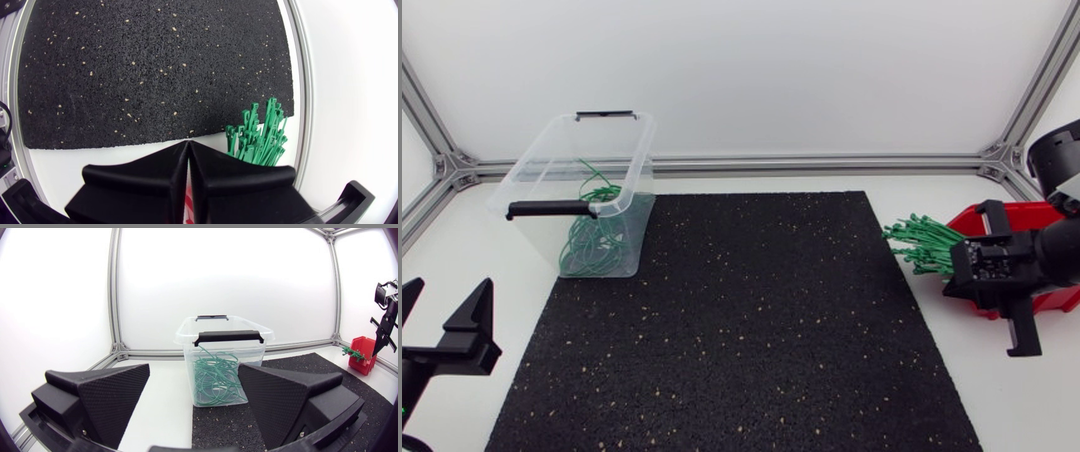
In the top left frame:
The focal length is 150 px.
Checking the spot at (304, 38) against the spot at (218, 35), the one with less depth is the spot at (218, 35).
Between the spot at (152, 149) and the spot at (246, 136), the greater distance from the camera belongs to the spot at (152, 149).
In the depth comparison of the spot at (127, 110) and the spot at (289, 76), the closer one is the spot at (127, 110).
The spot at (105, 10) has a depth from the camera of 15.0 centimetres.
In the real scene, the spot at (152, 149) and the spot at (218, 35) are separated by 21.5 centimetres, point to point.
